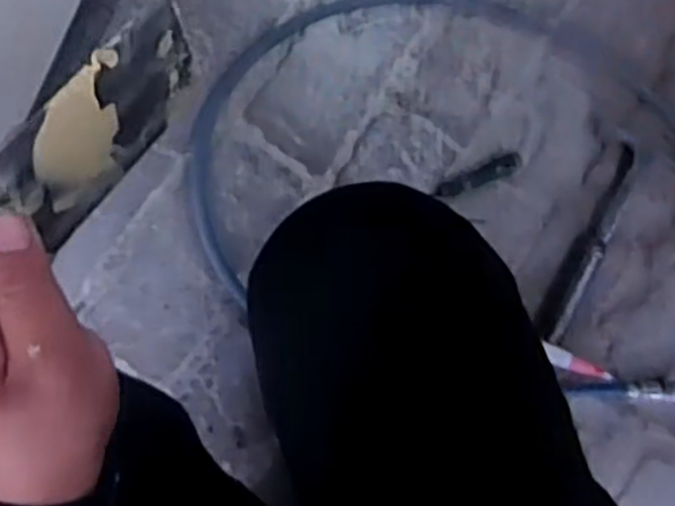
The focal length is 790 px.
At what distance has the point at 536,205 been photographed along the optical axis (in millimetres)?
947

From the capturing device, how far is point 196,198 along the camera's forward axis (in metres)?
0.945

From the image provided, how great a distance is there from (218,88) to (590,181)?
45.5cm

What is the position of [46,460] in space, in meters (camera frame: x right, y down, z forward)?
(-0.119, 0.086, 0.371)

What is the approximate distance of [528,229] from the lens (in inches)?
37.34

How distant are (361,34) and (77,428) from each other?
0.671 metres

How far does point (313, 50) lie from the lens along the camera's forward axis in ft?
3.076

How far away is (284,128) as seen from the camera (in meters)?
0.945

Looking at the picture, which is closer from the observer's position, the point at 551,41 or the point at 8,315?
the point at 8,315

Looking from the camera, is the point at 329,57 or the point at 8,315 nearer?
the point at 8,315

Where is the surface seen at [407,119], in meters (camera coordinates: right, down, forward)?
(0.085, -0.161, 0.939)

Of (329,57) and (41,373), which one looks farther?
(329,57)

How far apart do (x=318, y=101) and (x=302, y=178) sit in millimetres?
93

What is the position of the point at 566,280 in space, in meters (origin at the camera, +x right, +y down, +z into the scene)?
(0.277, 0.034, 0.934)

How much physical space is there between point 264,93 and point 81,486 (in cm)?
62.6

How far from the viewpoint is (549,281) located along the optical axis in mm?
938

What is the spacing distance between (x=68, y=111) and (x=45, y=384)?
0.114 metres

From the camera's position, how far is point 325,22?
3.074 feet

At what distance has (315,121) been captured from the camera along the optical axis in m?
0.943

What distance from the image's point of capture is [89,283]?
96.8 centimetres

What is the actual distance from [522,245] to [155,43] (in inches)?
25.38
